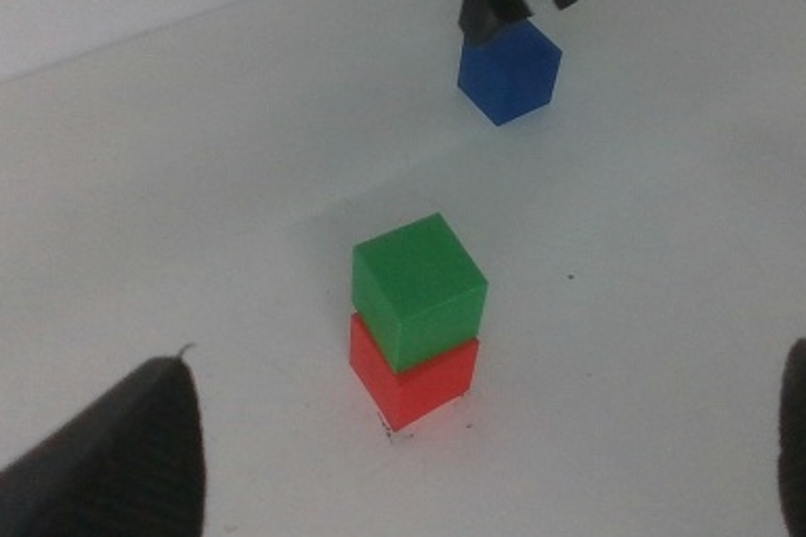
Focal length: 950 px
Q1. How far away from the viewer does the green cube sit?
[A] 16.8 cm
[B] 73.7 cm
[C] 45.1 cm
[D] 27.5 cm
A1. C

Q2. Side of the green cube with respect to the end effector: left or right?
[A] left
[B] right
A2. A

